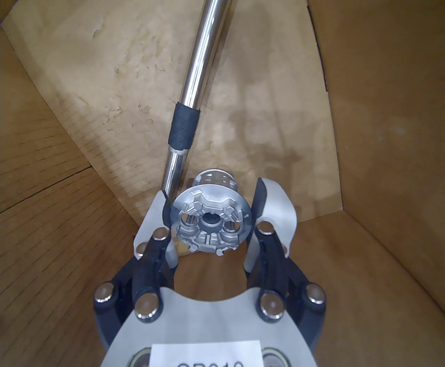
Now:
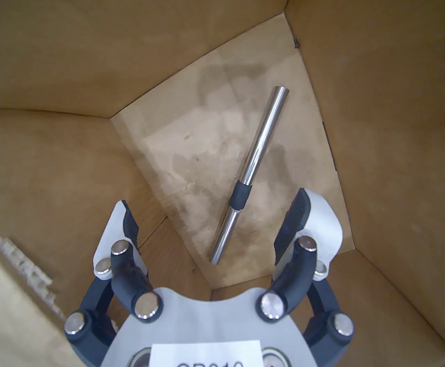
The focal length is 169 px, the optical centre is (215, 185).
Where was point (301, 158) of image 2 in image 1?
[274, 67]
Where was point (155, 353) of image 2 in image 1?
on the gripper
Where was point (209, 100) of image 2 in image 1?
out of view
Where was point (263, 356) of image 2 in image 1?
on the gripper
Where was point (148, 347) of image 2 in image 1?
on the gripper
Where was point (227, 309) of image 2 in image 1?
on the gripper
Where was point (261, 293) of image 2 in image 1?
on the gripper
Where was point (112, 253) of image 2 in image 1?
on the gripper
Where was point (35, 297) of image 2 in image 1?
out of view
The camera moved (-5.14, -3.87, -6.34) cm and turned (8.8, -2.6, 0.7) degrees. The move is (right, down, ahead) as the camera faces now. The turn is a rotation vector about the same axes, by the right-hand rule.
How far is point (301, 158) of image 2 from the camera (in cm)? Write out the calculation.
Same point in image 1: (274, 67)
Lens distortion: too large to triangulate
Depth ≈ 19.3 cm
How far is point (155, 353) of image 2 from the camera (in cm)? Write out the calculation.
Same point in image 1: it moves with the camera, so can't triangulate
Depth ≈ 5.3 cm
